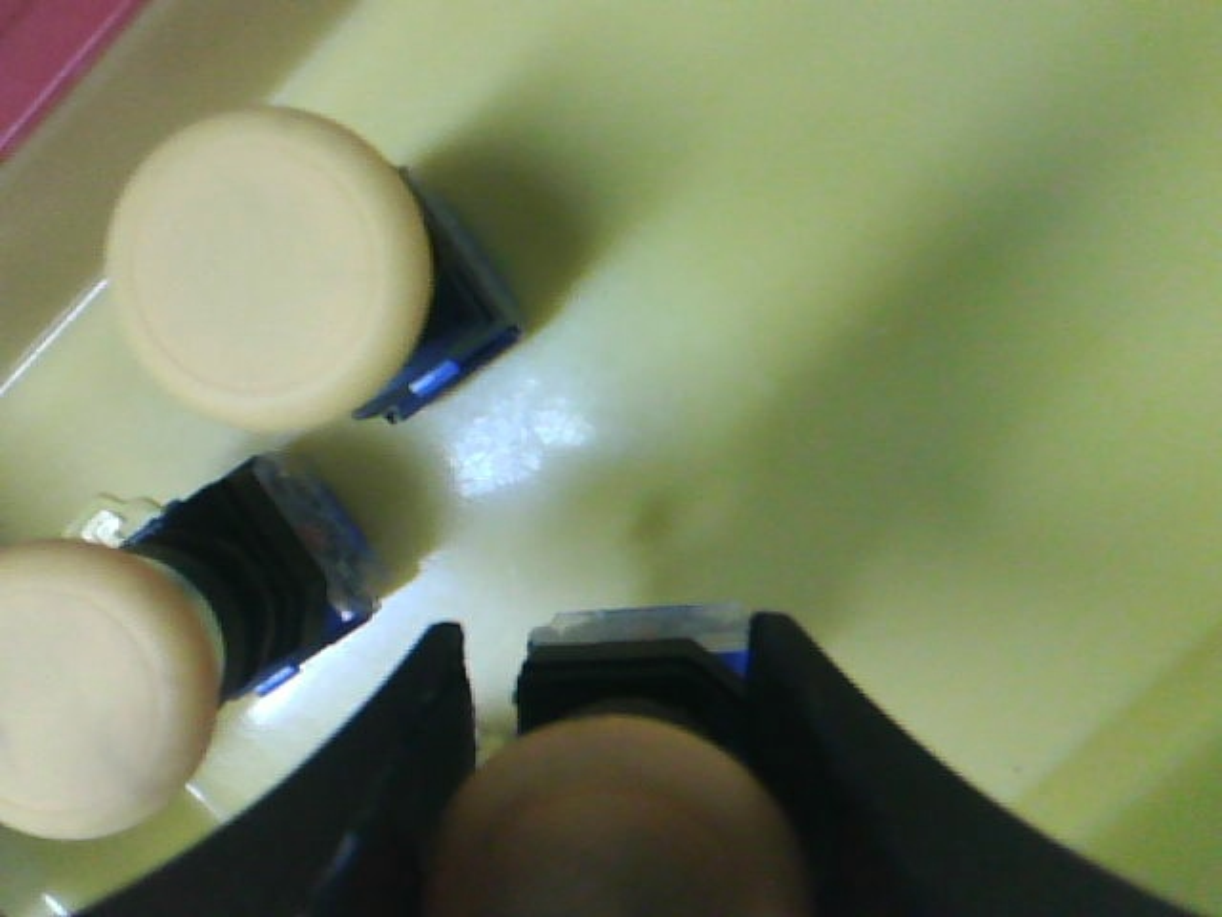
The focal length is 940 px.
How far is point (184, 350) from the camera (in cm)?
11.2
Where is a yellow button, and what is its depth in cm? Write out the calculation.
Pixel: (270, 262)
Edges: (221, 116), (322, 420)
Size in pixels = √((322 − 221)² + (420 − 116)²) = 320 px
Actual size ≈ 3.7 cm
Depth = focal length × actual size / size in pixels = 940 × 3.7 / 320 = 10.9 cm
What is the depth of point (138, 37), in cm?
15.6
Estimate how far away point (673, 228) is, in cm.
18.2
